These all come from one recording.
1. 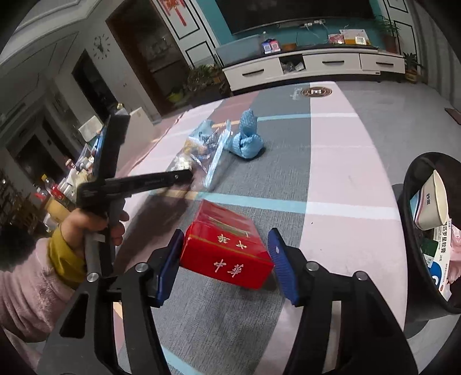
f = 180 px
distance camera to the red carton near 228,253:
10 cm.
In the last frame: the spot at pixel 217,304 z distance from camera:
15 cm.
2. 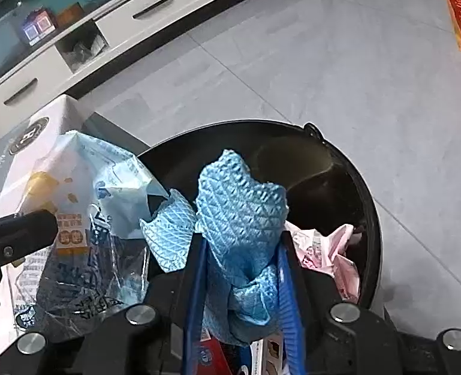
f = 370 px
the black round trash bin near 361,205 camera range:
18 cm.
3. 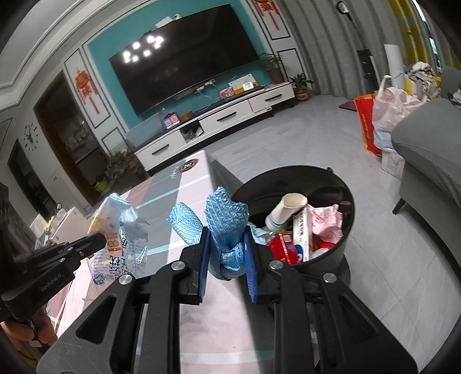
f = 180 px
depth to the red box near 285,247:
27 cm.
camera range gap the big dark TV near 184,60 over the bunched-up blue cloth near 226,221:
156 cm.
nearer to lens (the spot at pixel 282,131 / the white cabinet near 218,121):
The spot at pixel 282,131.
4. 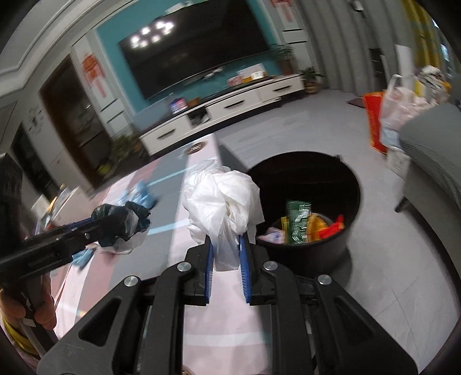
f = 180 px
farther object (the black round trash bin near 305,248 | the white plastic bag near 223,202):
The black round trash bin.
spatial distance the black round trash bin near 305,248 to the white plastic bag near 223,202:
14 cm.
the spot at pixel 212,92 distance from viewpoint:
198 cm.
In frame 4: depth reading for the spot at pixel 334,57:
153 cm.
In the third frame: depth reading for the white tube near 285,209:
32 cm.
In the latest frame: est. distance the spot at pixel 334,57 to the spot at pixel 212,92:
171 cm.
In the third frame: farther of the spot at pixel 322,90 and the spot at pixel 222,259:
The spot at pixel 322,90.
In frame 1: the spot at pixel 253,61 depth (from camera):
143 cm.
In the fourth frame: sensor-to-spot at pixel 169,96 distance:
175 cm.
